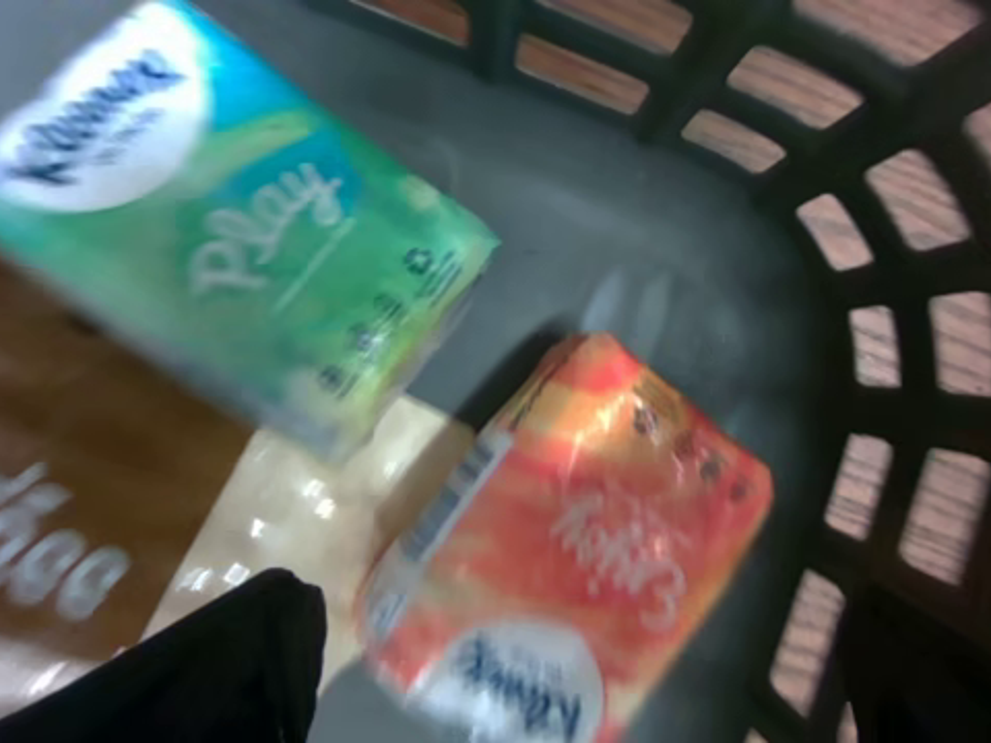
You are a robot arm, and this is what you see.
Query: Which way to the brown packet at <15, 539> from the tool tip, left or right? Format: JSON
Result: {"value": "left"}
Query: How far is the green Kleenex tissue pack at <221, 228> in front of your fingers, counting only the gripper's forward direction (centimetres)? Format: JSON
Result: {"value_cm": 4.0}
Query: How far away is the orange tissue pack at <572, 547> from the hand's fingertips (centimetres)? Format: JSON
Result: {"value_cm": 3.0}
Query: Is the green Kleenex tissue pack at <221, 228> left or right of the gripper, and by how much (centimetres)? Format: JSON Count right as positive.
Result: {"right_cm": -5.8}
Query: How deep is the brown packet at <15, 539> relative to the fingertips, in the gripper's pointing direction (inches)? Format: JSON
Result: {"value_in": 0.7}
